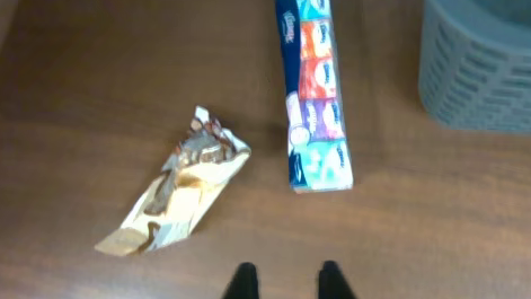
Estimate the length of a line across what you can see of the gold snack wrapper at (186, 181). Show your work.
Actual size ≈ 18.5 cm
Edge pixels: (134, 253), (225, 128)
Size in pixels = √((225 − 134)² + (253 − 128)²) = 155 px
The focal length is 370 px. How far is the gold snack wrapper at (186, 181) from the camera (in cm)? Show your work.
Distance = focal length × actual size ÷ size in pixels = 370 × 18.5 ÷ 155 = 44.2 cm
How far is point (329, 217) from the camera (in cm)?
46.4
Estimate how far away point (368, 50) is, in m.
0.513
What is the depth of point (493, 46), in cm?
21.5
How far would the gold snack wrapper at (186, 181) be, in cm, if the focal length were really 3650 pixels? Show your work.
Distance = focal length × actual size ÷ size in pixels = 3650 × 18.5 ÷ 155 = 435.6 cm
